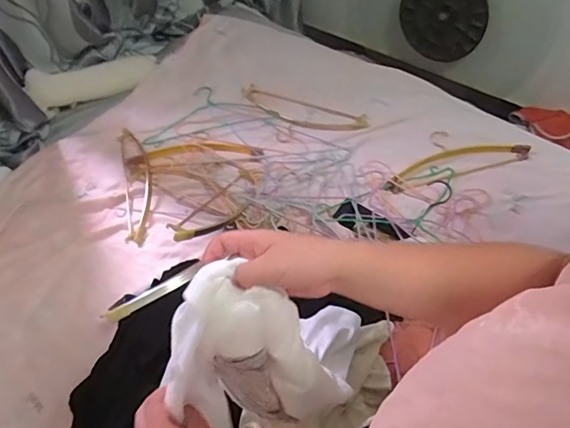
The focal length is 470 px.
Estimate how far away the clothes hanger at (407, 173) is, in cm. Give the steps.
Edges: (382, 186), (531, 146)
Physical size ≈ 37.9 cm
Size in pixels = √((531 - 382)² + (186 - 146)²) = 154 px
Depth = focal length × physical size / size in pixels = 470 × 37.9 / 154 = 115.7 cm
